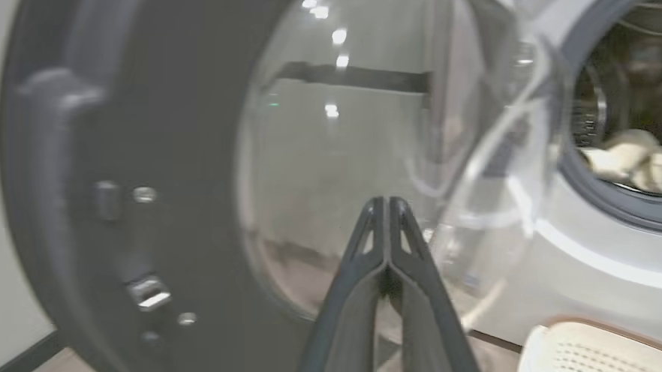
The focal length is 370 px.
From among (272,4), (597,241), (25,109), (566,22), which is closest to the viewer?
(25,109)

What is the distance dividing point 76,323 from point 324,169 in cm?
11.5

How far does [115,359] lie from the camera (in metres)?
0.156

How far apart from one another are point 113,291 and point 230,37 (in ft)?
0.354

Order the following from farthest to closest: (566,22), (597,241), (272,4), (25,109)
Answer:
(597,241) → (566,22) → (272,4) → (25,109)

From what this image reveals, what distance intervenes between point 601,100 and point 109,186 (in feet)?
2.691

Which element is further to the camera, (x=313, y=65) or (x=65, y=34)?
(x=313, y=65)

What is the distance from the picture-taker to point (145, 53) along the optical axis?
13.7 centimetres

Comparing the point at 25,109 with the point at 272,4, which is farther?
the point at 272,4

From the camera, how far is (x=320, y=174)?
0.642 ft

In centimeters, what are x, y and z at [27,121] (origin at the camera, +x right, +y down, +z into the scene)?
(-9.6, -2.1, 12.5)

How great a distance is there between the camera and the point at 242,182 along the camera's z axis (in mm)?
177

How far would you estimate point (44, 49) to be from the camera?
12.5 cm

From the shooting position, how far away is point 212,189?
0.168 meters

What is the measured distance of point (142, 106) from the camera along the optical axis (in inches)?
5.57

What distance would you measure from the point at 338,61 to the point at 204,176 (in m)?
0.085

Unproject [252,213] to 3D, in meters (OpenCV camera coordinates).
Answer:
(-0.037, 0.013, 0.184)

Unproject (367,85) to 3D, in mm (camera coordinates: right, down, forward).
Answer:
(19, -55, 197)

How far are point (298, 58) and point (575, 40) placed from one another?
0.385 m

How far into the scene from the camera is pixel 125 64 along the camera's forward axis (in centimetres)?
13.4

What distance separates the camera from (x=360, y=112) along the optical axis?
19.8 centimetres

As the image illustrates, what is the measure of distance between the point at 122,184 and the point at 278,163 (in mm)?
65
